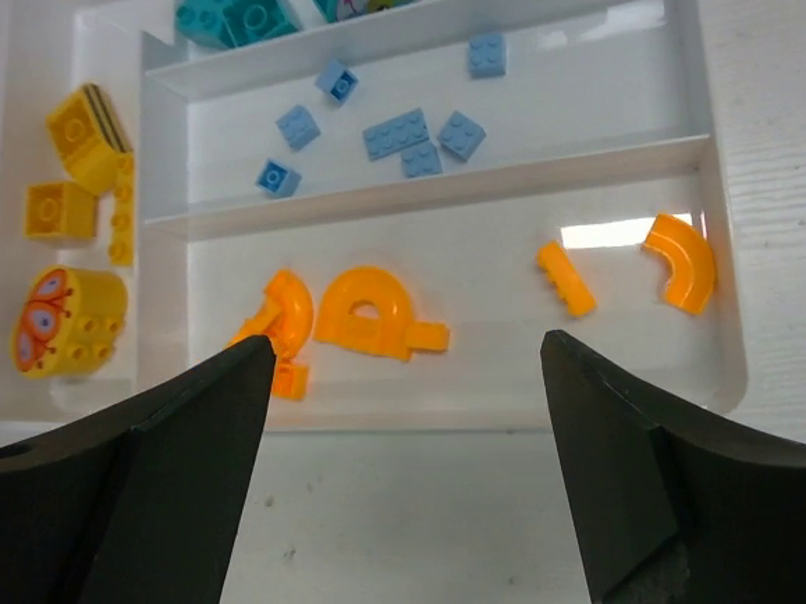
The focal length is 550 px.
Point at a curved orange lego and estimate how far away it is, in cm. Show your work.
Location: (671, 238)
Edges: (663, 214), (702, 309)
Apparent size = √((702 − 663)² + (309 − 214)²) = 103 px
True size ≈ 4.1 cm
Distance from the camera = focal length × true size / apparent size = 550 × 4.1 / 103 = 21.9 cm
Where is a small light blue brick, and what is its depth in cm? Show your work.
Location: (298, 127)
Edges: (288, 112), (308, 144)
Apparent size = √((308 − 288)² + (144 − 112)²) = 38 px
True size ≈ 1.8 cm
Distance from the camera = focal length × true size / apparent size = 550 × 1.8 / 38 = 26.1 cm
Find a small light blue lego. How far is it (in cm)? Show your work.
Location: (405, 130)
Edges: (367, 146), (425, 123)
Apparent size = √((425 − 367)² + (146 − 123)²) = 62 px
True size ≈ 3.1 cm
Distance from the camera = focal length × true size / apparent size = 550 × 3.1 / 62 = 27.5 cm
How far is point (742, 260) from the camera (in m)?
0.221
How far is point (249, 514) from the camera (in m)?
0.279
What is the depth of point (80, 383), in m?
0.321
